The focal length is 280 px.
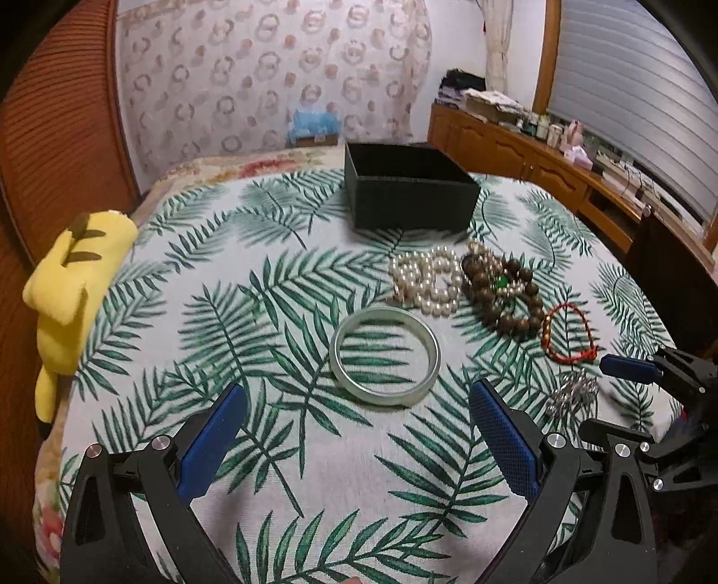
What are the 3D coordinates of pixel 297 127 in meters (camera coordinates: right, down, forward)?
(-0.449, -1.305, 1.683)

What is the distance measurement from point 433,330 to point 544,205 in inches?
14.67

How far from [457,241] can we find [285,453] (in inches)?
9.69

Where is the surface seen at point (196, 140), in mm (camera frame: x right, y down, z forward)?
(-1196, -1214, 1505)

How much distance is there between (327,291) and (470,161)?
192.0 cm

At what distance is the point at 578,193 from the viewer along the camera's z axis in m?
0.932

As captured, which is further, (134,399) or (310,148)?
(310,148)

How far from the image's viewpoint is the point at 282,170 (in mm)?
1056

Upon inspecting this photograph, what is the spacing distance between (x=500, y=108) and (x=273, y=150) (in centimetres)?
162.5

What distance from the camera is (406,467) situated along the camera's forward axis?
0.420 feet

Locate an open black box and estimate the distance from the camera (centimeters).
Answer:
(410, 189), 23.7 centimeters

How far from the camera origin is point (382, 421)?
14.7cm

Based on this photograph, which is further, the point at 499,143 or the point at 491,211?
the point at 499,143

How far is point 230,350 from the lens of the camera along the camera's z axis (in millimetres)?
170

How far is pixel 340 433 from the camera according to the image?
0.141 metres

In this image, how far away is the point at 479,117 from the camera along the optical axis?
1.407 m

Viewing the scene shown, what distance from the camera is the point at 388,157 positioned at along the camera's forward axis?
1.050 ft
